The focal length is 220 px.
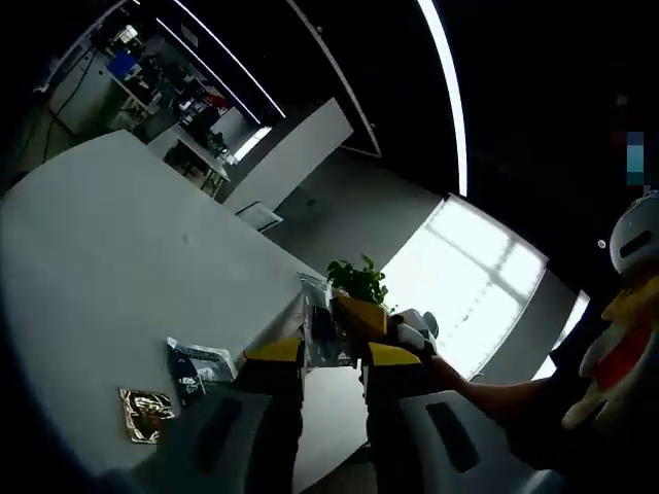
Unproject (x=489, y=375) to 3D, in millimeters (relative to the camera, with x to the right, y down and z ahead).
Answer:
(1676, 1389, 1579)

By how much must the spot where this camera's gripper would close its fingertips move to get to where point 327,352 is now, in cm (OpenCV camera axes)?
(-0.1, 1.9, 0.6)

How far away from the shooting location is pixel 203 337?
0.289m

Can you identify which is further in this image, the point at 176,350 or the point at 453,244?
the point at 453,244

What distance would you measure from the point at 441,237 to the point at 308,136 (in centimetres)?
227.8

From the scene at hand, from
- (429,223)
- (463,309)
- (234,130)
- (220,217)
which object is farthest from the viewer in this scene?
(234,130)

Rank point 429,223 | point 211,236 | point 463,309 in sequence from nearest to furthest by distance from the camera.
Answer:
point 211,236, point 463,309, point 429,223

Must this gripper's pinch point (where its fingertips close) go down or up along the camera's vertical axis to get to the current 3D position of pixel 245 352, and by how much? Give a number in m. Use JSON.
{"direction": "down", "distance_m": 0.118}

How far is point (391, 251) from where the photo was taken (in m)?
2.791

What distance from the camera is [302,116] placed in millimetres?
2701

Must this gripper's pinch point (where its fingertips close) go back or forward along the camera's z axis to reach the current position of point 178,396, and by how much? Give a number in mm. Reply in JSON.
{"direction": "forward", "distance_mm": 34}

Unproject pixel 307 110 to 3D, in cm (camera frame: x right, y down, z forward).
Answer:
(-39.5, -199.9, 274.2)

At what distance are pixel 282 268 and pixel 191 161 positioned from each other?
278.6 centimetres

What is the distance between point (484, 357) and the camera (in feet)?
5.697

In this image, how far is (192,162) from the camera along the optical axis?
2.606m

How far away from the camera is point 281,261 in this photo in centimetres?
116.5

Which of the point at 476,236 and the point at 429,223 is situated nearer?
the point at 476,236

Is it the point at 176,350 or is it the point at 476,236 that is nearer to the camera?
the point at 176,350

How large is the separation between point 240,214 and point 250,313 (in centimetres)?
92.0

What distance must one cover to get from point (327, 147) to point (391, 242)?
1706 mm

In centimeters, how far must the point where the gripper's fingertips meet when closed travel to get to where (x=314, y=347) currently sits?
1.6

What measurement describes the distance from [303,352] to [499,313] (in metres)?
2.697

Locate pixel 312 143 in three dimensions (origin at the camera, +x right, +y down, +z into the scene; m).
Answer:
(-0.313, -1.485, 2.889)

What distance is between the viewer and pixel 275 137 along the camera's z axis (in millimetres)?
2731

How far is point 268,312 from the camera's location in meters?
0.561

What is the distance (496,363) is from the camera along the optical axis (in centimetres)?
159.7

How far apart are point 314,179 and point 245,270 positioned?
344.0 centimetres
